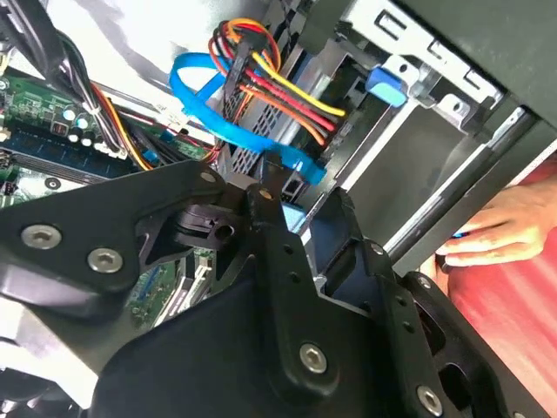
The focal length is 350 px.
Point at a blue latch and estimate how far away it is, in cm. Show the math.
Location: (381, 83)
Edge pixels: (369, 76), (406, 98)
Apparent size = √((406 − 369)² + (98 − 76)²) = 43 px
Actual size ≈ 1.8 cm
Distance = focal length × actual size / apparent size = 350 × 1.8 / 43 = 14.7 cm
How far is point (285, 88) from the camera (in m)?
0.138
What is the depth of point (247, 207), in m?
0.113
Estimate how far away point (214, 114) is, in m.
0.143
